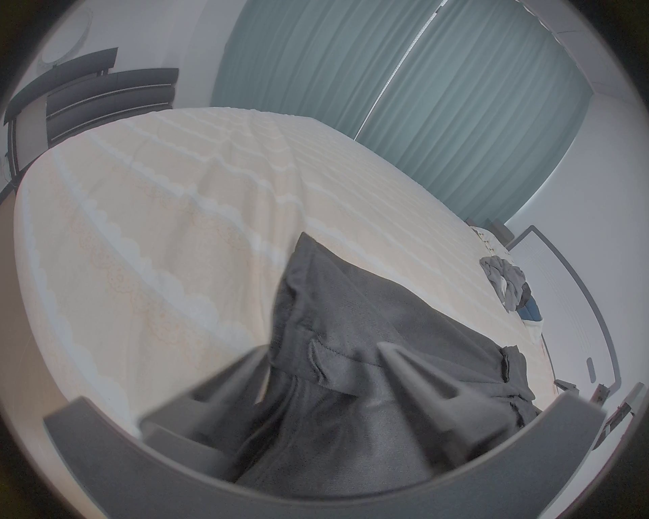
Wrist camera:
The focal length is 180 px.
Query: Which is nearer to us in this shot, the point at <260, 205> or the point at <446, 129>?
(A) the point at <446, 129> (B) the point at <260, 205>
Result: (B) the point at <260, 205>
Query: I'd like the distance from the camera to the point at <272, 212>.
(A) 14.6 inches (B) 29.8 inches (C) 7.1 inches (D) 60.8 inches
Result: (C) 7.1 inches
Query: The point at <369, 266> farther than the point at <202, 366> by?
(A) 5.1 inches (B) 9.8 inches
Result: (A) 5.1 inches
